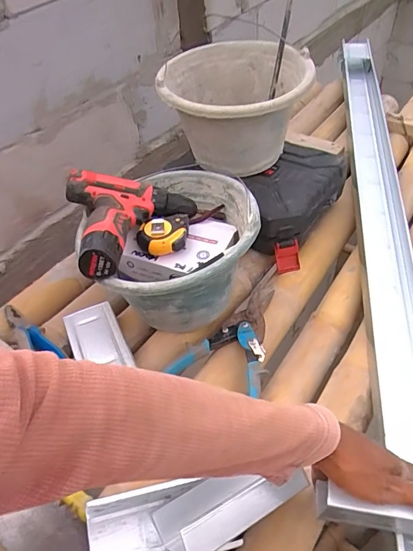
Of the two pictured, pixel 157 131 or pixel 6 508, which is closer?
pixel 6 508

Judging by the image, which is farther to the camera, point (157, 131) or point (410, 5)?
point (410, 5)

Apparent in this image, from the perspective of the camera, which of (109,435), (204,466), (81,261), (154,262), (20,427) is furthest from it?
(154,262)

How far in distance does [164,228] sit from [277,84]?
1.268 ft

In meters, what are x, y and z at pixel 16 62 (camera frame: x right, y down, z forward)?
(-0.368, -0.413, 0.826)

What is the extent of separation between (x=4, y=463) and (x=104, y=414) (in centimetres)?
5.9

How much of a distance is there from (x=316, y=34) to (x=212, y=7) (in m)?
0.75

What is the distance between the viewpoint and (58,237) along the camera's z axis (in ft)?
3.32

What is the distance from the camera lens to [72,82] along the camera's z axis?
92.7cm

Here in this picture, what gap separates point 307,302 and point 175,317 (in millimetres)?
240

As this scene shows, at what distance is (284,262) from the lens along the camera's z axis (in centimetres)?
72.3

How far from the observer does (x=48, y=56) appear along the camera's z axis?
859 mm

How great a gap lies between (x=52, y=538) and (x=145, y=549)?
105mm

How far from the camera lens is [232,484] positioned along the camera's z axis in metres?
0.49

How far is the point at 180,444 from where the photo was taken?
0.29 meters

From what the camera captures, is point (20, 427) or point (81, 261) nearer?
point (20, 427)

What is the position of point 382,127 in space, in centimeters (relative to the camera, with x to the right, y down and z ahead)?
(40.4, -34.1, 97.8)

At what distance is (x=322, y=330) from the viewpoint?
650 mm

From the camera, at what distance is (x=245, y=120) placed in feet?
2.22

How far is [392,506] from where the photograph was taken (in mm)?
377

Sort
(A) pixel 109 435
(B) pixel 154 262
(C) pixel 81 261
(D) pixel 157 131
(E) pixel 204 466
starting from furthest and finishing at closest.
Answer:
(D) pixel 157 131, (B) pixel 154 262, (C) pixel 81 261, (E) pixel 204 466, (A) pixel 109 435

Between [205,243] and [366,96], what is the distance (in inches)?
29.09

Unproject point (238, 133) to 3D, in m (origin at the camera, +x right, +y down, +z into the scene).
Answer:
(0.053, -0.233, 0.700)
